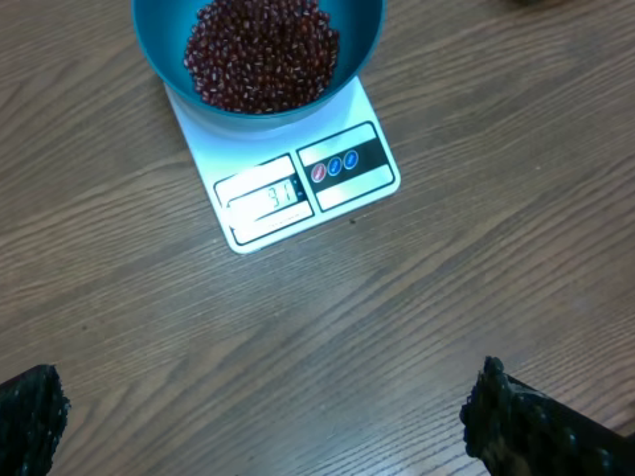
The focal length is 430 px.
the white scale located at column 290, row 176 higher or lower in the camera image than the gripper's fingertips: higher
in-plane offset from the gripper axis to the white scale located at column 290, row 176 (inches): 0.5 right, then 1.4 down
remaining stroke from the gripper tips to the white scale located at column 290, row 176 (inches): 10.5
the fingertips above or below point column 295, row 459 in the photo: above
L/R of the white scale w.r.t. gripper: right
